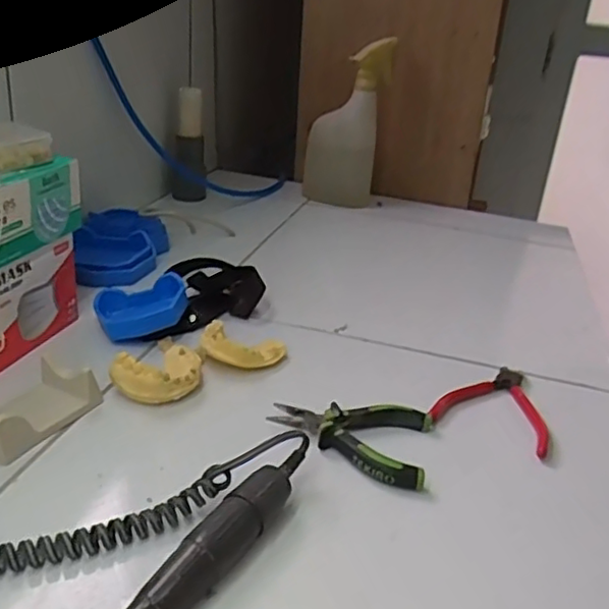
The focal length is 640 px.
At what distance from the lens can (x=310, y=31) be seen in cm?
92.8

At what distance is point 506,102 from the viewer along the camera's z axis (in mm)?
1524

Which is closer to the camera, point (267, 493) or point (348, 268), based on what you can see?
point (267, 493)

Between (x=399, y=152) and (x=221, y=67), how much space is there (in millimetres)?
299

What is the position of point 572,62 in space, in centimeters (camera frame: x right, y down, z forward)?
(63.2, -56.9, 151.8)

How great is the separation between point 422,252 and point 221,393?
46.3 cm

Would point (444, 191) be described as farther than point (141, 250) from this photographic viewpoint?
Yes

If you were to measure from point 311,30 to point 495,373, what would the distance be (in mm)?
605

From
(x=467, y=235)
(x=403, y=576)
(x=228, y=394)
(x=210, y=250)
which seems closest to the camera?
(x=403, y=576)

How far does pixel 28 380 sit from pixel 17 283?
0.251 ft

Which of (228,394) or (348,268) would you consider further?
(348,268)

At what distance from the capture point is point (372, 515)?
0.39 metres

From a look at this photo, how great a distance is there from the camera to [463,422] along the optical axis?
0.49m

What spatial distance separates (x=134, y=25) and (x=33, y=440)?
0.62 m

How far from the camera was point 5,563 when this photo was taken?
337 mm

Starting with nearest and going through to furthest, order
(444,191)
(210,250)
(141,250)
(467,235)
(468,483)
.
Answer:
(468,483) → (141,250) → (210,250) → (467,235) → (444,191)

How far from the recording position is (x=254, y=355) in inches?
20.55

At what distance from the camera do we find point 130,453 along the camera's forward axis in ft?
1.40

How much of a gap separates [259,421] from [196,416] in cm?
4.7

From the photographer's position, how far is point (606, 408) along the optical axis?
52.7 centimetres

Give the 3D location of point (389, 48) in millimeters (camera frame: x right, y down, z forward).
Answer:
(116, -349, 879)

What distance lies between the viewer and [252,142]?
1.04 meters

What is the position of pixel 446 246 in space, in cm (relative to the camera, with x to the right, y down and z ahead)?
(19.3, -7.8, 87.8)
